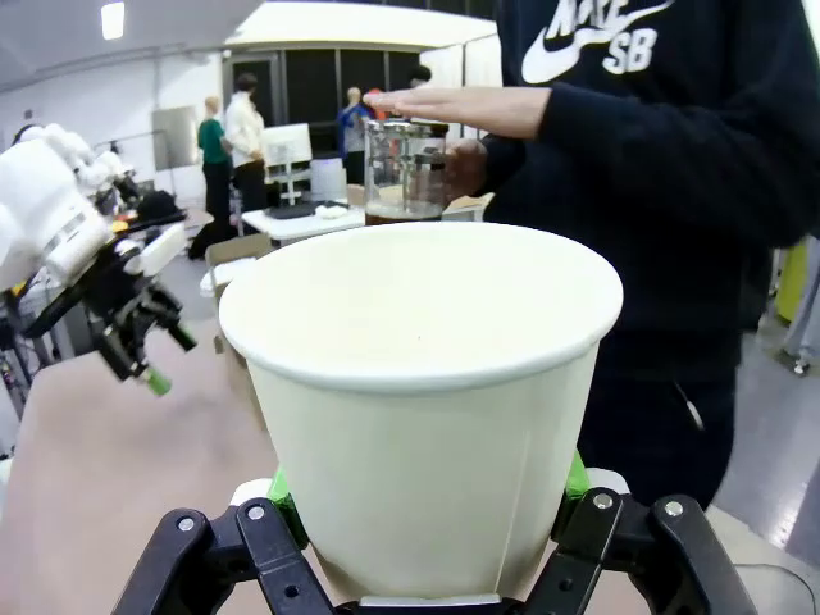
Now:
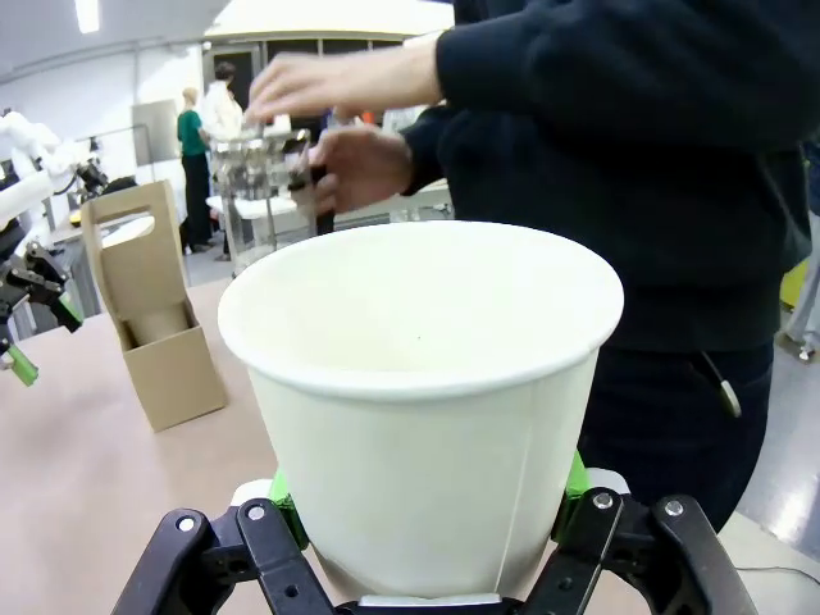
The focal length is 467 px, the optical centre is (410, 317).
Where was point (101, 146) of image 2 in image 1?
[122, 151]
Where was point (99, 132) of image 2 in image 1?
[119, 137]
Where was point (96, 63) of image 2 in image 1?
[118, 68]
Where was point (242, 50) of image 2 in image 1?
[261, 59]
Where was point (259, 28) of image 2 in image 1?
[278, 38]
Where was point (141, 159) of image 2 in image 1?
[160, 164]
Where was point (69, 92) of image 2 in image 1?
[91, 97]
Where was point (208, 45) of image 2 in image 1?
[227, 53]
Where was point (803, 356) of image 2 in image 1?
[798, 370]
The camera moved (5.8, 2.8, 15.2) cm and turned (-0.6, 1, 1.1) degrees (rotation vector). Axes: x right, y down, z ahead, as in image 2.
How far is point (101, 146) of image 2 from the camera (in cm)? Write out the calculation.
Same point in image 1: (122, 151)
Lens distortion: too large to triangulate
Depth by eye ~ 453.2 cm
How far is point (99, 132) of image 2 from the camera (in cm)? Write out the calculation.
Same point in image 1: (119, 137)
Lens distortion: too large to triangulate
Depth by eye ~ 445.4 cm
